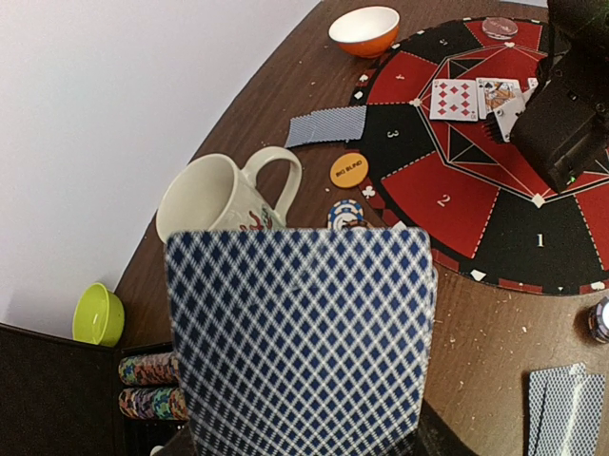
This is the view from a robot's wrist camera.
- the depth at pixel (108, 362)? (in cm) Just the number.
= 35.0
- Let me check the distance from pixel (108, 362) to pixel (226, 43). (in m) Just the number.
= 0.568
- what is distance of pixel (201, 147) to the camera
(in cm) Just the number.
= 53.2
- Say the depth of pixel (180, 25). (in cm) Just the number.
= 42.6
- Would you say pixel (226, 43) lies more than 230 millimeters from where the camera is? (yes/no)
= yes
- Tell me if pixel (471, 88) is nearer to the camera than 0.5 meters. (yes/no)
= yes
